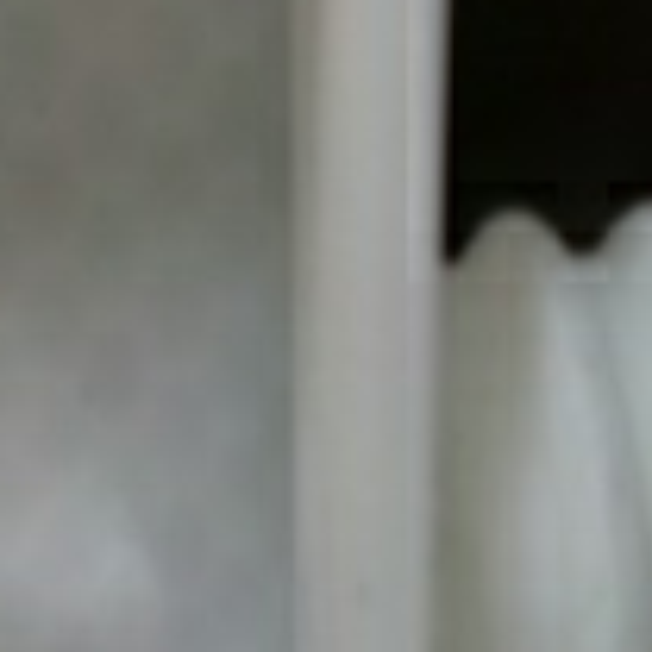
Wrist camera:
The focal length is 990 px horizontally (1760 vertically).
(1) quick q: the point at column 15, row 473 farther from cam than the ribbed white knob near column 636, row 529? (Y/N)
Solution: Y.
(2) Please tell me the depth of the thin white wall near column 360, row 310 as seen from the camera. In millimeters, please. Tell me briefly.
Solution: Maybe 45mm.
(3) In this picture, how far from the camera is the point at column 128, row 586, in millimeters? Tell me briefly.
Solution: About 95mm from the camera.
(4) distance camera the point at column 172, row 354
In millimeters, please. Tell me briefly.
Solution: Close to 92mm.
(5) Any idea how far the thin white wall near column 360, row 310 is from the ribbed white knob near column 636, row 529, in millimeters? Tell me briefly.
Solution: Approximately 21mm.
